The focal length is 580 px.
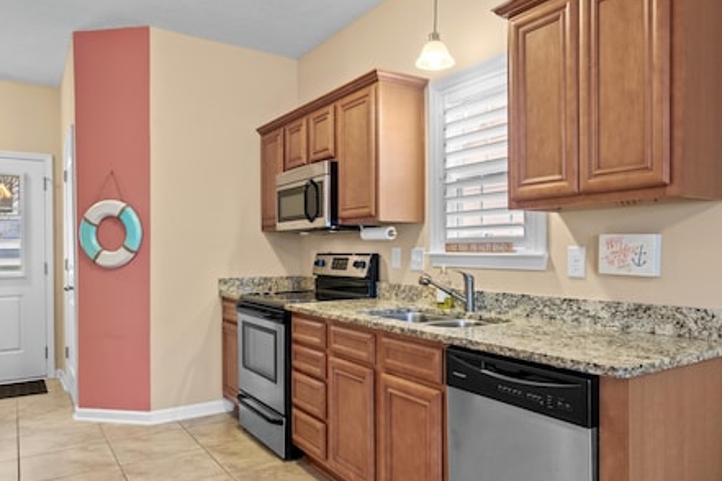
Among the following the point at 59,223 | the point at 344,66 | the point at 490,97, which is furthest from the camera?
the point at 59,223

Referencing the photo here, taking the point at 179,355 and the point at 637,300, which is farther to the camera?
the point at 179,355

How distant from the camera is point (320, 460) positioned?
2.99 meters

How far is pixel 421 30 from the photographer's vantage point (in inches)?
130

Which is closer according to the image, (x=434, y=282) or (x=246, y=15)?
(x=434, y=282)

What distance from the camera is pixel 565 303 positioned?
236 centimetres

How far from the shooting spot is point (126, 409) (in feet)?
13.6

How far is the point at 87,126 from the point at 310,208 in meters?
1.75

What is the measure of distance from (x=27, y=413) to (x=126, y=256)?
1447mm

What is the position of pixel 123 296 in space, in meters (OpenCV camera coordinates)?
(-1.64, 0.39, 4.16)

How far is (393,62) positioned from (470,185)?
107cm

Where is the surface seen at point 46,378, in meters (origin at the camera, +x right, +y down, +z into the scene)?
(-2.85, 1.26, 5.52)

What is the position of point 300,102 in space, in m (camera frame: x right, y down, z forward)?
(-0.49, -1.13, 4.76)

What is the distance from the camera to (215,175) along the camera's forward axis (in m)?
4.43

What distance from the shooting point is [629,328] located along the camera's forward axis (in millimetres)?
2094

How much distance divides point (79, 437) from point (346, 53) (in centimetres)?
308

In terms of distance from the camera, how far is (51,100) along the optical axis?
5.69 metres

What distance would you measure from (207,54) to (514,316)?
10.1 ft

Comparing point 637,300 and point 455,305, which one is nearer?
point 637,300

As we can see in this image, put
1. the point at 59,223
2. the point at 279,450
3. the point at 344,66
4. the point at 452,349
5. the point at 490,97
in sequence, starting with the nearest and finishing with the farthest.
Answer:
1. the point at 452,349
2. the point at 490,97
3. the point at 279,450
4. the point at 344,66
5. the point at 59,223

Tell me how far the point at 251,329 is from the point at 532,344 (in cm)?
230

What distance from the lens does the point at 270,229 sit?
4463 millimetres

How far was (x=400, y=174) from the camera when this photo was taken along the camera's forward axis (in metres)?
3.18
